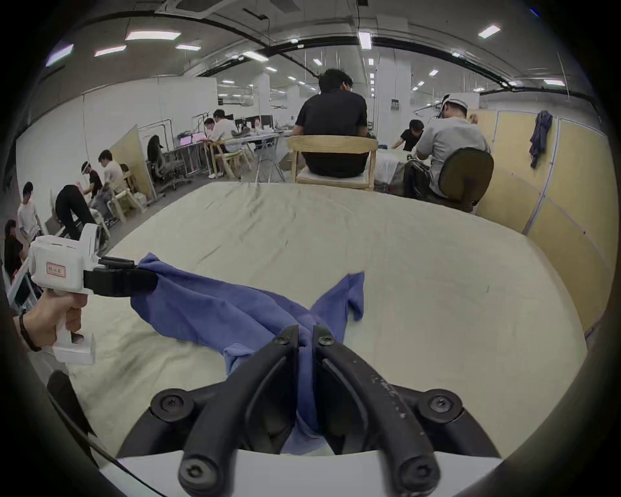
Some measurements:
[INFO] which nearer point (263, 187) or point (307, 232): point (307, 232)
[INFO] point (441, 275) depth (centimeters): 36.5
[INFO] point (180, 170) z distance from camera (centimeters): 287.2
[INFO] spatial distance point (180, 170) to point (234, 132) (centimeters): 261.2
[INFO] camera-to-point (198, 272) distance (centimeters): 39.1
